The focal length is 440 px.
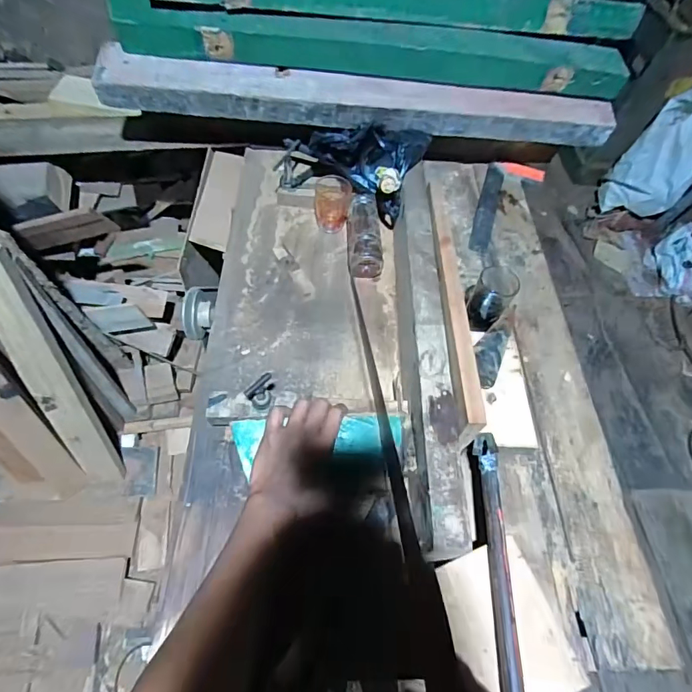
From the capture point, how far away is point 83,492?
123.0 cm

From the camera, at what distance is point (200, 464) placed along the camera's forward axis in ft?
1.951

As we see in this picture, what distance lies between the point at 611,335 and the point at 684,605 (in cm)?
93.5

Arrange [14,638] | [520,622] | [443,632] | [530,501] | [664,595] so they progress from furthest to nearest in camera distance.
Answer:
1. [664,595]
2. [14,638]
3. [530,501]
4. [520,622]
5. [443,632]

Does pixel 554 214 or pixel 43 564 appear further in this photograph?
pixel 554 214

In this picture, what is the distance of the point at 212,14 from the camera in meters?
0.770

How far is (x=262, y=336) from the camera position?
28.11 inches

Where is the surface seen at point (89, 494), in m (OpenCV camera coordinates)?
(-0.727, 0.421, 1.238)

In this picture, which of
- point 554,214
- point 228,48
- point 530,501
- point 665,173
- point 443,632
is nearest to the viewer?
point 443,632

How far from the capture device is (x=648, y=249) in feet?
6.430

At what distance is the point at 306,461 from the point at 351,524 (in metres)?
0.090

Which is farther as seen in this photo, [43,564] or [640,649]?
[43,564]

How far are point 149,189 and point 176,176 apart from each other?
3.63 inches

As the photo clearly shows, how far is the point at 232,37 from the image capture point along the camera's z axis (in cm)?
76.9

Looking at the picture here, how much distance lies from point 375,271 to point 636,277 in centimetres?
166.9

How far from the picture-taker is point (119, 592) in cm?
117.4

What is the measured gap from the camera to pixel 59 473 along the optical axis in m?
1.193

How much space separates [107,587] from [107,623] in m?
0.086

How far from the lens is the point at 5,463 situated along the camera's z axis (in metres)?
1.142

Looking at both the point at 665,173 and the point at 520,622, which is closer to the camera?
the point at 520,622

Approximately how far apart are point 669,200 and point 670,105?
38.5 centimetres

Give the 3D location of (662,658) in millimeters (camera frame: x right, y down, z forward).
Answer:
(375, 370, 518)

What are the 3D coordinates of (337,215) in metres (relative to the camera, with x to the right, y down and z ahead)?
(-0.016, -0.246, 0.822)
